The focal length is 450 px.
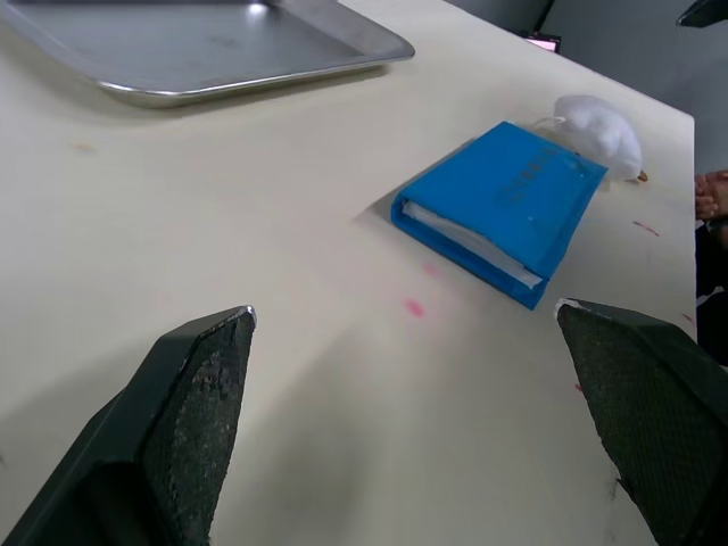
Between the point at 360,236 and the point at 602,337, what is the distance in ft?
0.471

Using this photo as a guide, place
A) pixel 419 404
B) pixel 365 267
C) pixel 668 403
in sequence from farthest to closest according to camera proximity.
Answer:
pixel 365 267 > pixel 419 404 > pixel 668 403

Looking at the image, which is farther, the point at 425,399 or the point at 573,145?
the point at 573,145

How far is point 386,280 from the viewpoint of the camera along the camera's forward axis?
19.9cm

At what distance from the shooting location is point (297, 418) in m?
0.137

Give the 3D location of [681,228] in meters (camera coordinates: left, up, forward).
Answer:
(-0.242, 0.034, 0.341)

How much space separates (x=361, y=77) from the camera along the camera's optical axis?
14.57 inches

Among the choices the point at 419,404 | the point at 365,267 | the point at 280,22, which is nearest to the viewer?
the point at 419,404

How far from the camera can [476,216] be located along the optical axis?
0.715 ft

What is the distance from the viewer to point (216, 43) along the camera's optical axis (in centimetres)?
34.8

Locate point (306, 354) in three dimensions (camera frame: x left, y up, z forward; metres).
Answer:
(0.021, -0.028, 0.155)

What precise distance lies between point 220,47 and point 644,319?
36.0 cm

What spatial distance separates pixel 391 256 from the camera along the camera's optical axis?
8.38 inches

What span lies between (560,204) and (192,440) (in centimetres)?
24.0

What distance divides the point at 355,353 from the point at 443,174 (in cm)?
12.2

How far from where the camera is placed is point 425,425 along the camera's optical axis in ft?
0.491

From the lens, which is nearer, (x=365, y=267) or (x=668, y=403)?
(x=668, y=403)

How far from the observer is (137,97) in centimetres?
21.7

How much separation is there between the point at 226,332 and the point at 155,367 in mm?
18

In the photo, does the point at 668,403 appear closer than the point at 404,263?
Yes

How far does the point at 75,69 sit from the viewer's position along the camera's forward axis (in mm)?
213

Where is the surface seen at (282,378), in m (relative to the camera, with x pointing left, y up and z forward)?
(0.027, -0.034, 0.145)

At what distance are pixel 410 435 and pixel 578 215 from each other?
6.72 inches
